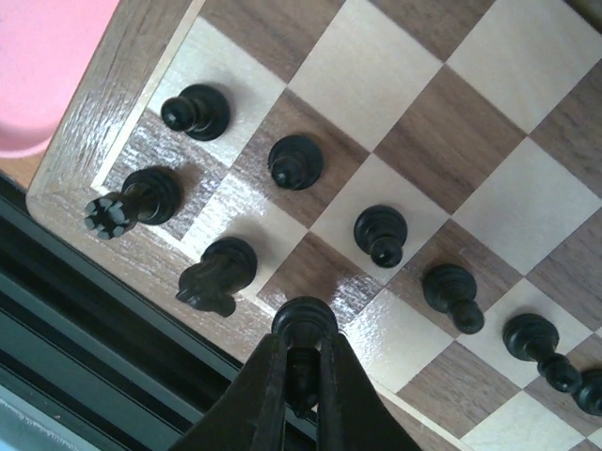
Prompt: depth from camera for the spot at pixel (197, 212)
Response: 4.6 in.

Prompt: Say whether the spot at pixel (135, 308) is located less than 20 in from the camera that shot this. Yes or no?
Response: Yes.

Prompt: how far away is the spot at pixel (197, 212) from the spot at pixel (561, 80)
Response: 4.3 in.

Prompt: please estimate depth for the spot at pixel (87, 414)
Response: 7.1 in.

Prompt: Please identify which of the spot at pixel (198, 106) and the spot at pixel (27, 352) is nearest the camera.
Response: The spot at pixel (198, 106).

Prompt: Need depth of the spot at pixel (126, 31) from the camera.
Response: 4.1 in.

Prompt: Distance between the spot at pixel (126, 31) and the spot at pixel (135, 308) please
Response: 5.2 in.

